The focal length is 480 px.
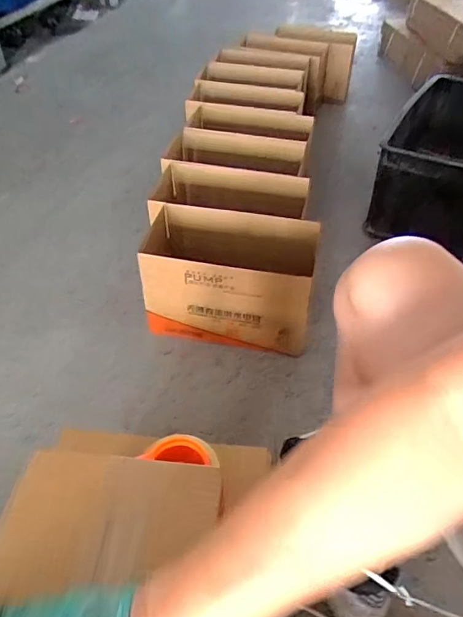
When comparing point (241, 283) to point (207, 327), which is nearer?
point (241, 283)

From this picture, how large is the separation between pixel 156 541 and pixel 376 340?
0.27 metres

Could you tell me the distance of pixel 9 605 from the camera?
32.5 cm

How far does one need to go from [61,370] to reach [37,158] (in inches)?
49.60

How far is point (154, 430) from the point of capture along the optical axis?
91.0cm

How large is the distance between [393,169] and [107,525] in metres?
1.05

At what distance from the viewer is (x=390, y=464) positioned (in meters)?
0.29

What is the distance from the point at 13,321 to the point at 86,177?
55.2 centimetres

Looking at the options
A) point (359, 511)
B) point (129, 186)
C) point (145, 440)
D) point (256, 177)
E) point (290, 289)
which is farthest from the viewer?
point (129, 186)

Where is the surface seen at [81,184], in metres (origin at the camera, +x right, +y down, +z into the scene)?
(-0.439, -0.364, 1.452)

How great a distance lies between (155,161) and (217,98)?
29.7 cm

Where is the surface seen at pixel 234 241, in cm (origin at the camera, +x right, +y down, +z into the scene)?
(0.8, -14.6, 106.8)

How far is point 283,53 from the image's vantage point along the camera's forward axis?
181.3 cm

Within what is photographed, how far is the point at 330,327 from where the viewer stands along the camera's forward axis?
1.07 m

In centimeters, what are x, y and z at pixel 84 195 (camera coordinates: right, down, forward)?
(-43.9, -33.5, 147.3)

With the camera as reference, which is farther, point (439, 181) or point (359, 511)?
point (439, 181)

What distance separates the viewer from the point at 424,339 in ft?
1.47

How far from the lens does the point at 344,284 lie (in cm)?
47.2

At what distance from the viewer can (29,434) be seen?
2.877 ft

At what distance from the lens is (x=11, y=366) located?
98.6cm

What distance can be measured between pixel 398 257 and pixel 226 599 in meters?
0.31

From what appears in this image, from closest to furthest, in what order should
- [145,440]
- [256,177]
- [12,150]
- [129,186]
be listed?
[145,440] < [256,177] < [129,186] < [12,150]
